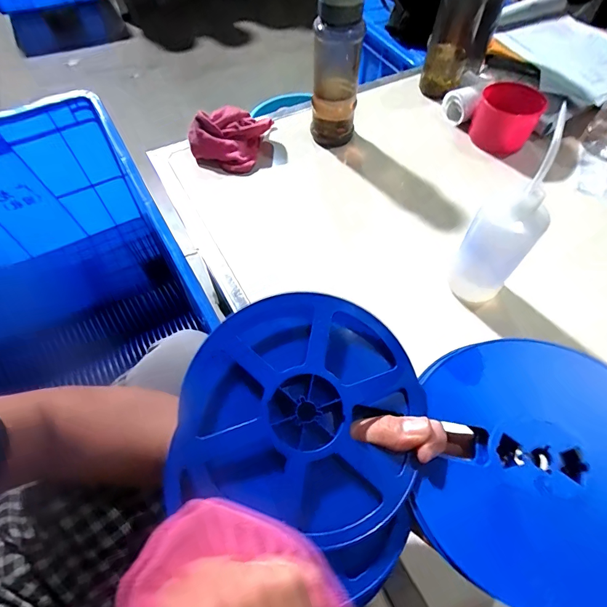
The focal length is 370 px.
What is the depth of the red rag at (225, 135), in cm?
65.0
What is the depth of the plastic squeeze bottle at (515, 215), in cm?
43.1
